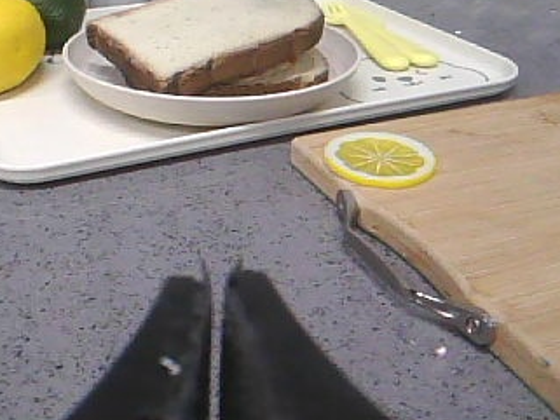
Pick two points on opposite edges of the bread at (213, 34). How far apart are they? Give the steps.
True size ≈ 14.0 cm
Edge pixels: (116, 66), (312, 3)
Apparent size = √((312 − 116)² + (66 − 3)²) = 206 px
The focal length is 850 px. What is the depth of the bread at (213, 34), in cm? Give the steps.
Depth = focal length × true size / apparent size = 850 × 14.0 / 206 = 57.8 cm
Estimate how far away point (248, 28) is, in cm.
54.9
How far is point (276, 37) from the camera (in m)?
0.538
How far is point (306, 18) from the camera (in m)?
0.556
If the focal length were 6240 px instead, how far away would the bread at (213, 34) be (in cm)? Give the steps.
Depth = focal length × true size / apparent size = 6240 × 14.0 / 206 = 424.1 cm
